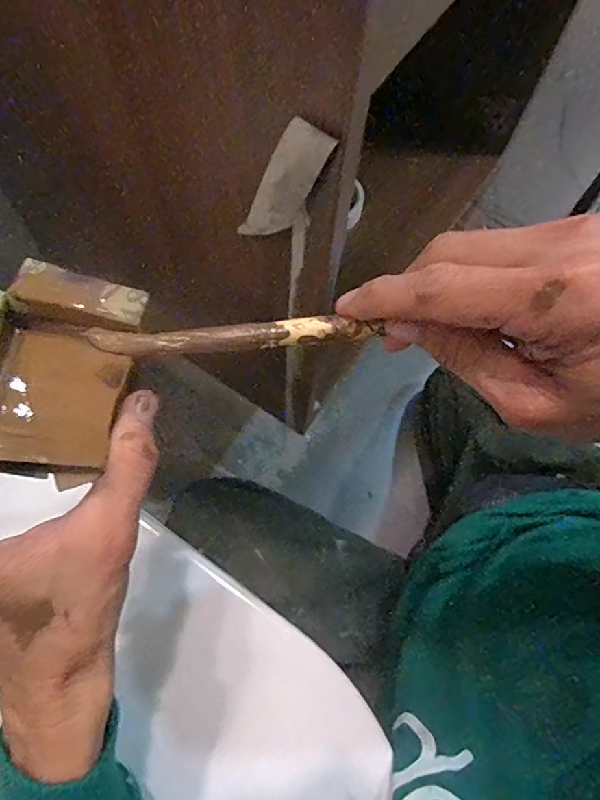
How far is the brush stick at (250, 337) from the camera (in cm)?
22.1
